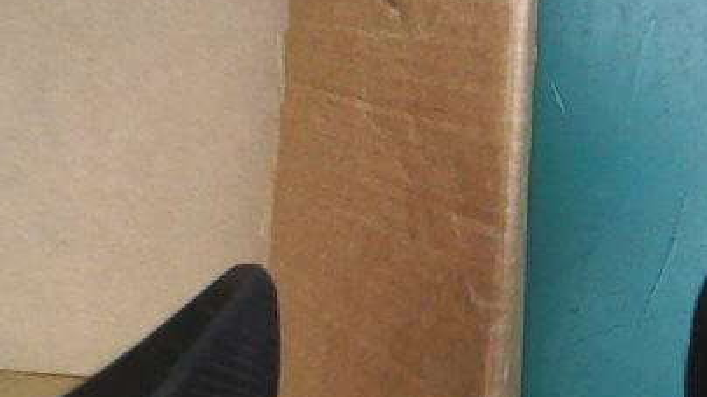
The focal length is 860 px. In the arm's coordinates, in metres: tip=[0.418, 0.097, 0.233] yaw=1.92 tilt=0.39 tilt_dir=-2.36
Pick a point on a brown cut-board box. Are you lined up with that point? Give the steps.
Brown cut-board box: pixel (139, 125)
Where the gripper would land: (512, 277)
Offset right in the image ≈ -0.134 m
Offset up in the image ≈ 0.021 m
Image right, in the arm's axes = (cos(yaw), sin(yaw)) = (cos(1.92), sin(1.92)) = (-0.342, 0.940)
Image up, in the arm's axes = (-sin(yaw), cos(yaw)) = (-0.940, -0.342)
Move = offset right · image right + offset up · image up = -0.134 · (-0.342, 0.940) + 0.021 · (-0.940, -0.342) = (0.026, -0.133) m
New position = tip + move = (0.418, 0.097) + (0.026, -0.133) = (0.444, -0.036) m
Length of the move = √(0.026² + (-0.133)²) = 0.136 m
Lined up (within 0.02 m)? 0.136 ≥ 0.02, so no
